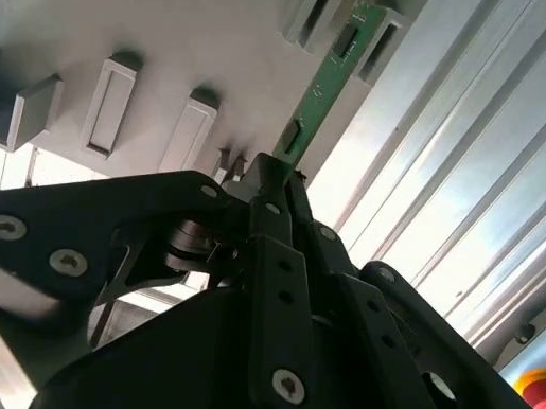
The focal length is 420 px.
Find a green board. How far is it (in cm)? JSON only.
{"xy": [367, 17], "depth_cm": 14.5}
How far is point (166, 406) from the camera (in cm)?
6.2
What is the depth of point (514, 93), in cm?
24.0
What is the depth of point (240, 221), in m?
0.12
